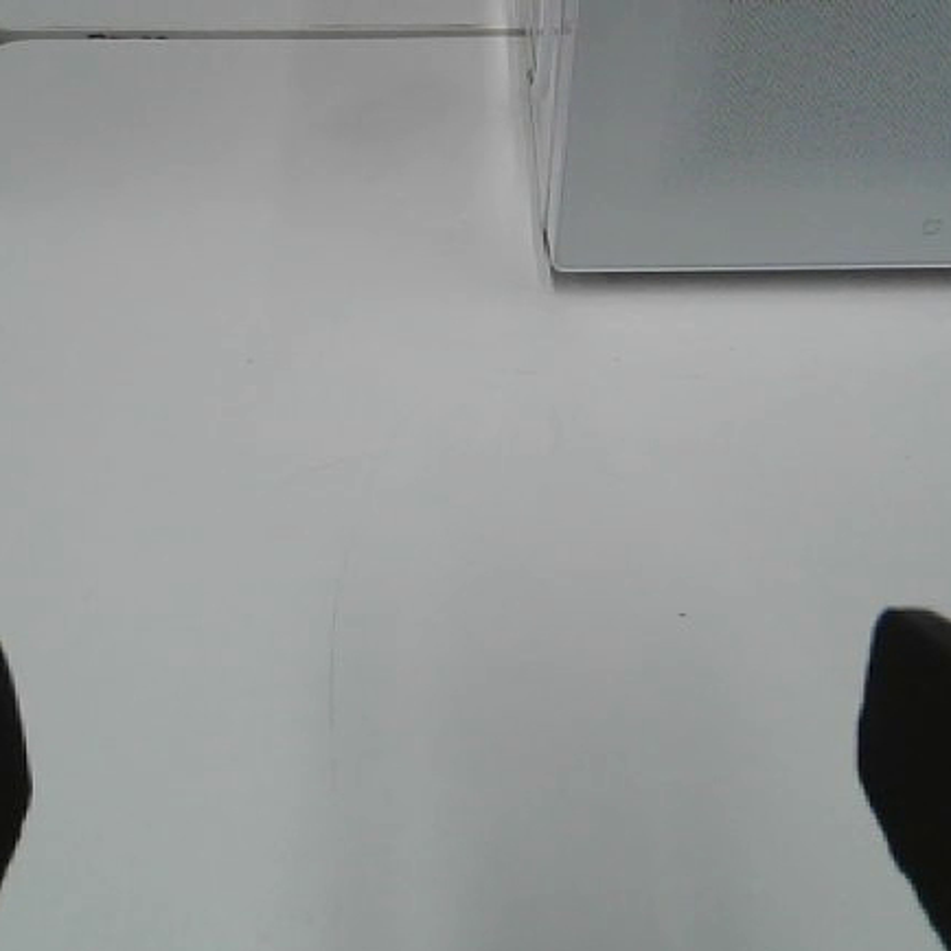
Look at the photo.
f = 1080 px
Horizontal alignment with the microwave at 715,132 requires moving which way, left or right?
right
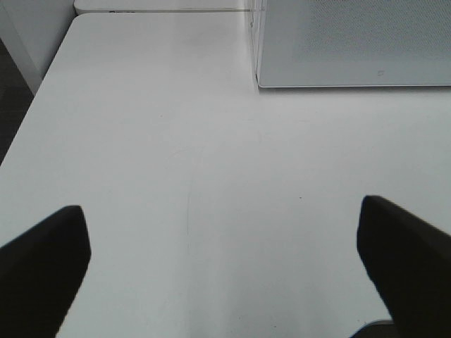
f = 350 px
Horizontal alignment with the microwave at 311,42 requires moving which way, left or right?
right
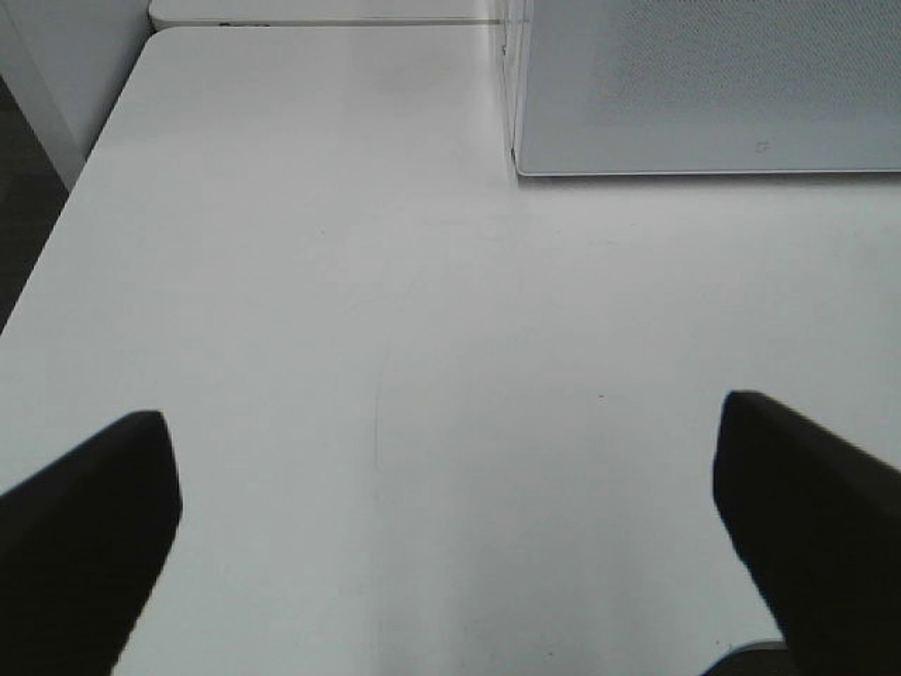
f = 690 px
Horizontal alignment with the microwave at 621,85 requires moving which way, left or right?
right
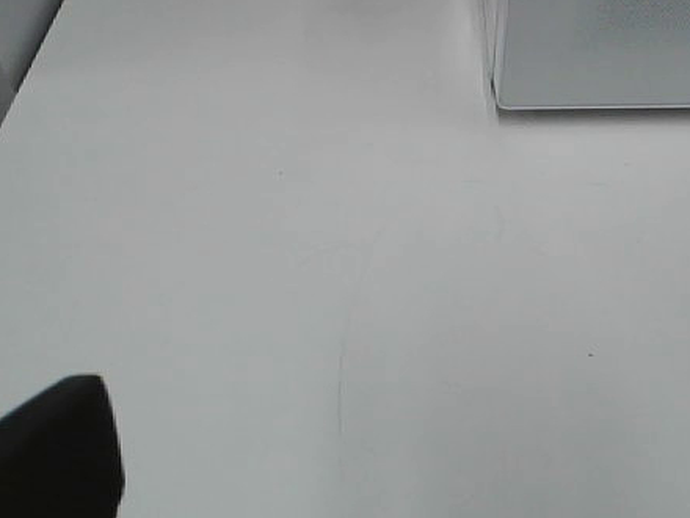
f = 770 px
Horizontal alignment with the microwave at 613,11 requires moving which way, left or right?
right
